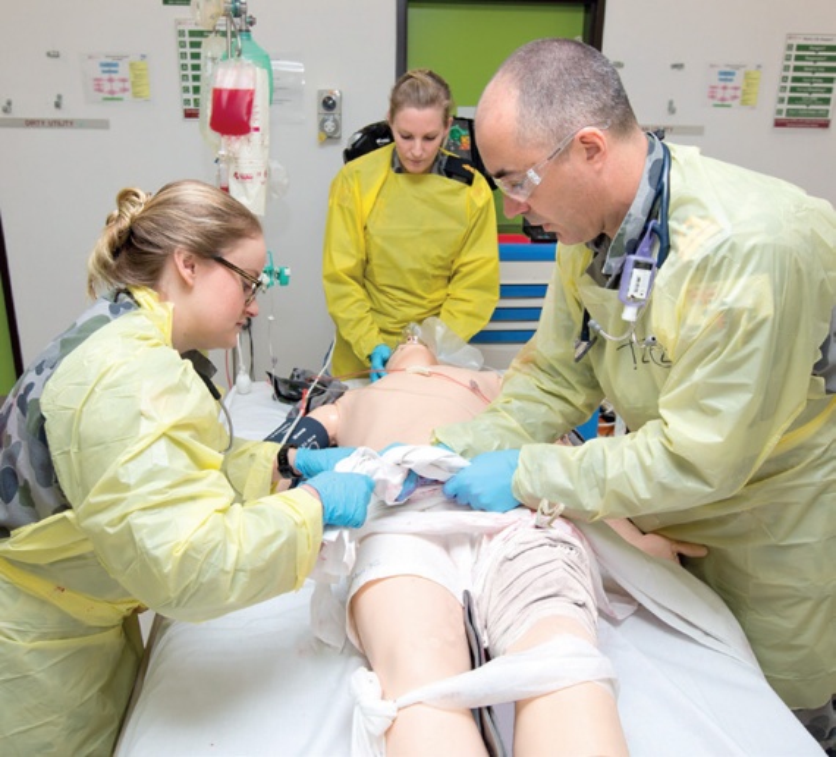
Measure how far the stethoscope at (637, 269) and the iv bag with red fluid at (232, 97) are from each other. Answer in feet. No need to be exact. 4
bigger one? the iv bag with red fluid vs the clear safety glasses at (533, 173) clear safety glasses
Determine whether the blue nitrile glove at (486, 481) is wider than 0.2 feet. yes
